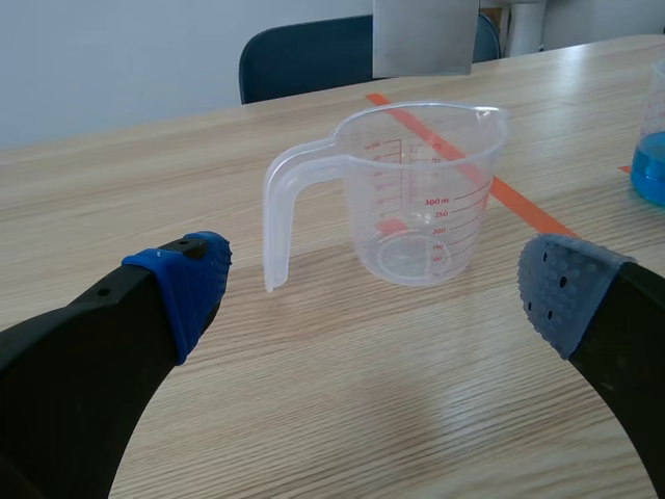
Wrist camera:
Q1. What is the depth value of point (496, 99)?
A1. Looks like 0.508 m.

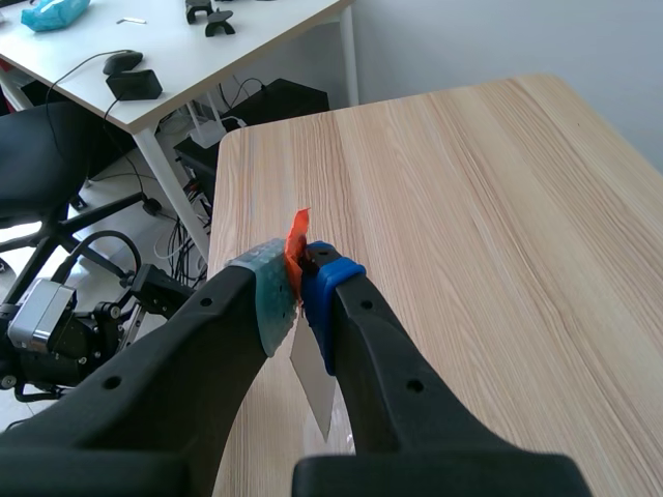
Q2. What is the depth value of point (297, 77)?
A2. Looks like 1.380 m.

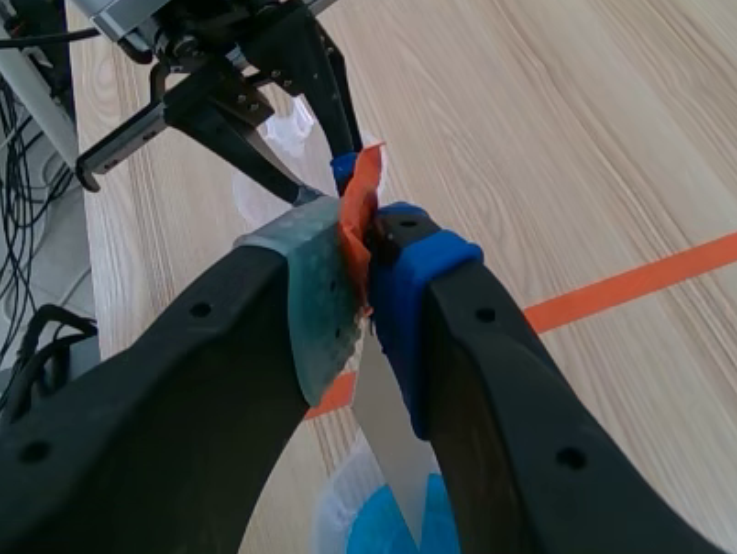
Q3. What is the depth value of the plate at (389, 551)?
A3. Looks like 0.363 m.

